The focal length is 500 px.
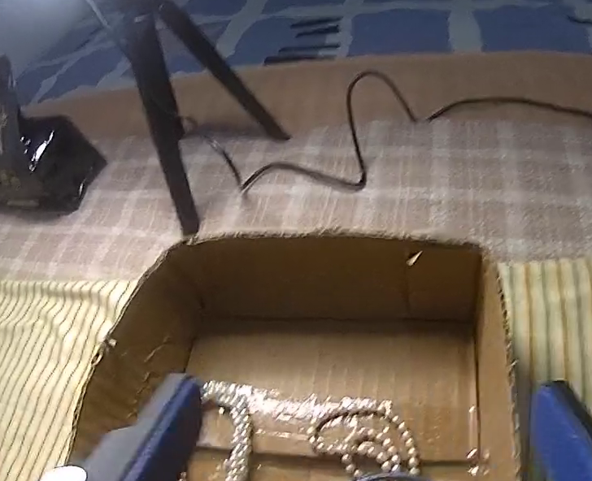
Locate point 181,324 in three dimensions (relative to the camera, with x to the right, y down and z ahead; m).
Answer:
(-0.064, 0.046, 0.272)

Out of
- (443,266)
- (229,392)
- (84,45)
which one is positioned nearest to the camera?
(443,266)

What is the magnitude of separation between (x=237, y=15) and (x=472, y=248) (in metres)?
0.566

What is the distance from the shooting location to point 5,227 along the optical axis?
426mm

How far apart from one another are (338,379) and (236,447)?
0.062 m

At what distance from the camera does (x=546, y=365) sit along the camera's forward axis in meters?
0.222

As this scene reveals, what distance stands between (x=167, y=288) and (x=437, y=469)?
6.35 inches

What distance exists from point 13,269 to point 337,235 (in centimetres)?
30.6

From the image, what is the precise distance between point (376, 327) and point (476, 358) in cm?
5.5

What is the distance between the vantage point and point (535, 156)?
323 millimetres

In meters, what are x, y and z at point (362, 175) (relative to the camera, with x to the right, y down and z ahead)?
(0.047, -0.046, 0.352)

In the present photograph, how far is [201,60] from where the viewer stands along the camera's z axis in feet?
1.142

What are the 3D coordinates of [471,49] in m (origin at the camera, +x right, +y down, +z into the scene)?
(0.173, -0.195, 0.460)

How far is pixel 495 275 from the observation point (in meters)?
0.196

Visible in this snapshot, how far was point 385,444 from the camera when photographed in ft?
0.699

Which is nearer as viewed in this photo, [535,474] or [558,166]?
[535,474]

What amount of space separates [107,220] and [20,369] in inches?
5.53

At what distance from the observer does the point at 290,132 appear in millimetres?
407

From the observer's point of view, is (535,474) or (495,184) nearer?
(535,474)

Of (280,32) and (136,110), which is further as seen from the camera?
(280,32)

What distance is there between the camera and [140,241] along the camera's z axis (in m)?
0.364

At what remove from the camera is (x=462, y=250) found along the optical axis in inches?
8.33

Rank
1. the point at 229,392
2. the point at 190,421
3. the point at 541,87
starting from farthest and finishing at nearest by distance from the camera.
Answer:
the point at 541,87 → the point at 229,392 → the point at 190,421
